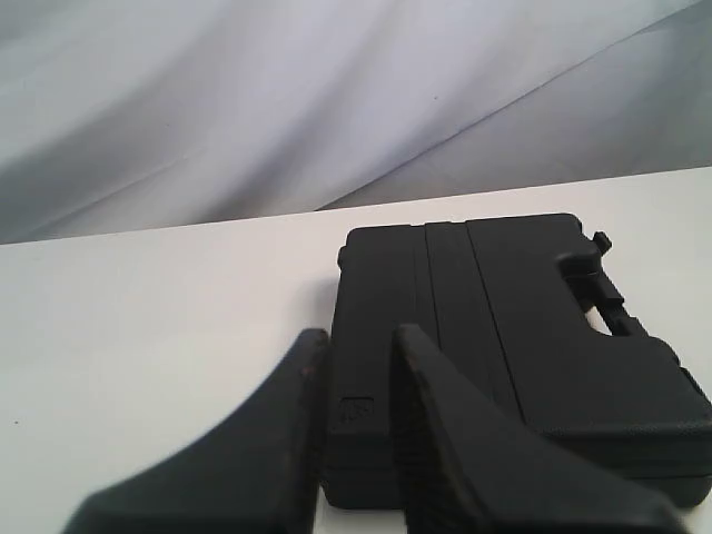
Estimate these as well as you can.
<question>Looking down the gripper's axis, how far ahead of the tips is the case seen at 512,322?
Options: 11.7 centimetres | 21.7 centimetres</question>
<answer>21.7 centimetres</answer>
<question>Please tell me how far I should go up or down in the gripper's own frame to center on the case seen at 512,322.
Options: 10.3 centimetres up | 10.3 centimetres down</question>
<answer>10.3 centimetres down</answer>
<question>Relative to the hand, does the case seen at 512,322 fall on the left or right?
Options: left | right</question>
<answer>right</answer>
